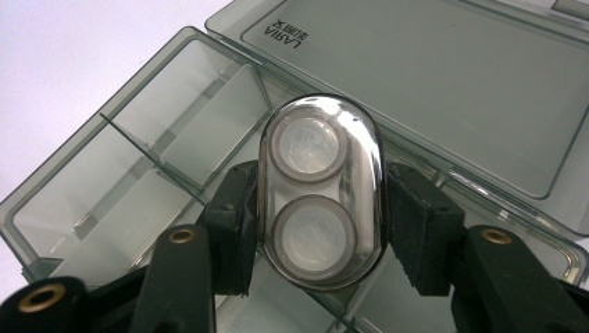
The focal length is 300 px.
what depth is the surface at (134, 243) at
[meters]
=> approximately 0.143 meters
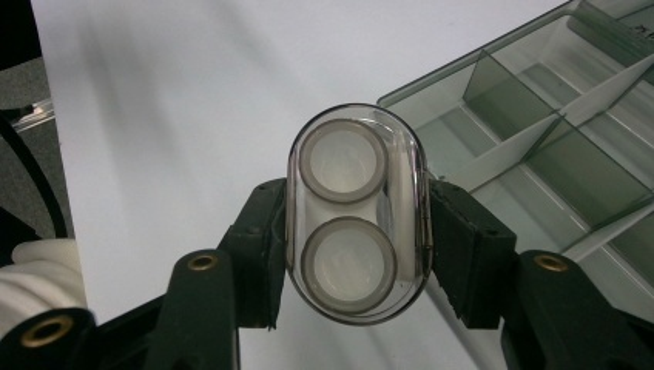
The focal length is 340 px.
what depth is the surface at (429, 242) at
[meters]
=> approximately 0.084 meters
